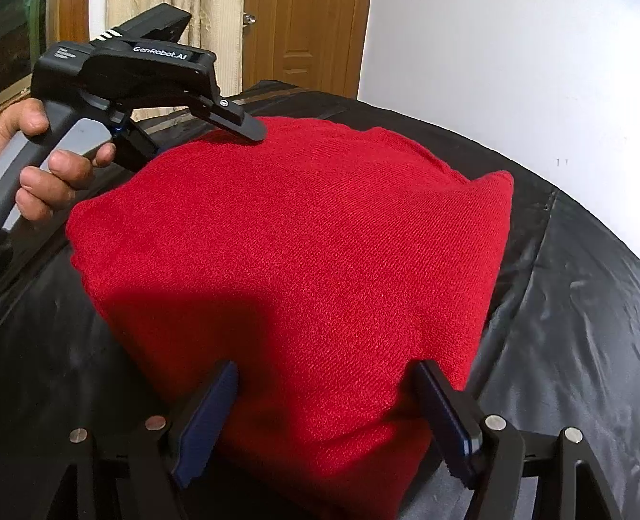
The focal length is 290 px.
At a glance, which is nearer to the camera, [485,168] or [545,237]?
[545,237]

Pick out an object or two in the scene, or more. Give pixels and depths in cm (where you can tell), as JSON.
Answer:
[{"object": "door", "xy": [307, 17]}, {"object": "red sweater", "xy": [293, 255], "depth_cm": 10.7}]

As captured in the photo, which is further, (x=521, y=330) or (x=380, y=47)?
(x=380, y=47)

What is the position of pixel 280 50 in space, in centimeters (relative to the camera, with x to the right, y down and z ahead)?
(-18.6, -100.1, 114.4)

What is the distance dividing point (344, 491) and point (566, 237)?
298 millimetres

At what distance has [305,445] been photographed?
8.2 centimetres

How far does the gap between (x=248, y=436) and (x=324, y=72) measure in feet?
5.847

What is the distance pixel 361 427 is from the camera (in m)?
0.088

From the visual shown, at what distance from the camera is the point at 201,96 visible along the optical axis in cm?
14.3

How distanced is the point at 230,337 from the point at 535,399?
0.164m

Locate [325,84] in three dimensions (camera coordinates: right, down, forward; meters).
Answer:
(0.026, -1.033, 1.525)

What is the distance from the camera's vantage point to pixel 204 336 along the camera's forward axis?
4.04 inches

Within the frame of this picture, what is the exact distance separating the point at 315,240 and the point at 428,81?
5.090 ft

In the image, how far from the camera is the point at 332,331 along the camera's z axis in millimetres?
92

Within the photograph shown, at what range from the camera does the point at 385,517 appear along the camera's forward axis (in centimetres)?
7.3

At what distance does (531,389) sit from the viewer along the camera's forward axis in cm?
12.6

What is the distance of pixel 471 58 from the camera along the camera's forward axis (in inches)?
40.27

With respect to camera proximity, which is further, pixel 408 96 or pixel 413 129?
pixel 408 96
